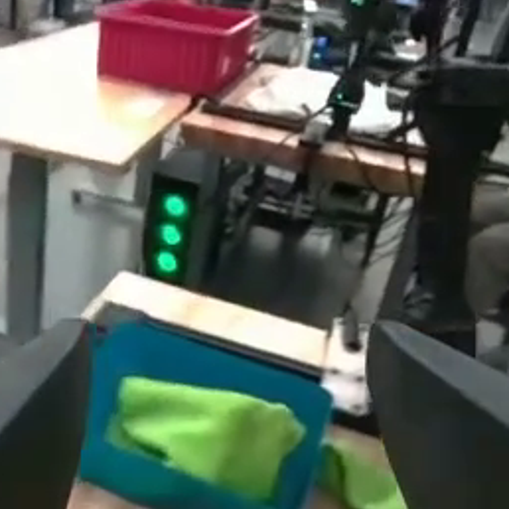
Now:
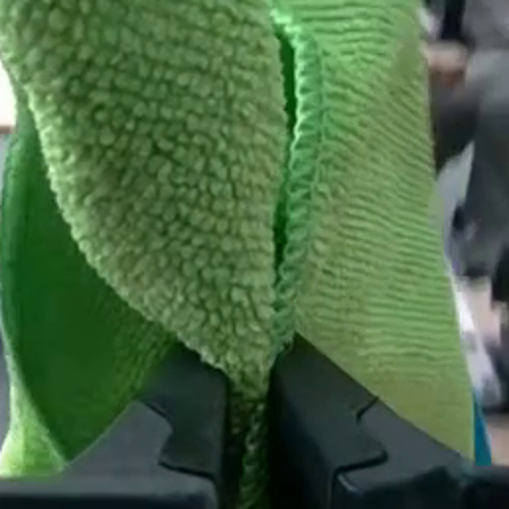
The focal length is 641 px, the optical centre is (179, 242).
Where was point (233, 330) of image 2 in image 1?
moved
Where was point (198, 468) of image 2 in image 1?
on the gripper
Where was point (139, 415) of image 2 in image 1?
on the gripper
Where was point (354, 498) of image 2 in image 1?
on the gripper
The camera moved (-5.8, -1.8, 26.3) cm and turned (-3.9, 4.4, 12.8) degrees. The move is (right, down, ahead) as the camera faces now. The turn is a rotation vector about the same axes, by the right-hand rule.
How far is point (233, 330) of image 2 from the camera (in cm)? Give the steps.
Match in image 1: it moved, so can't triangulate
Depth ≈ 8.7 cm
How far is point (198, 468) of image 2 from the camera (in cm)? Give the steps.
Match in image 1: it moves with the camera, so can't triangulate
Depth ≈ 6.0 cm
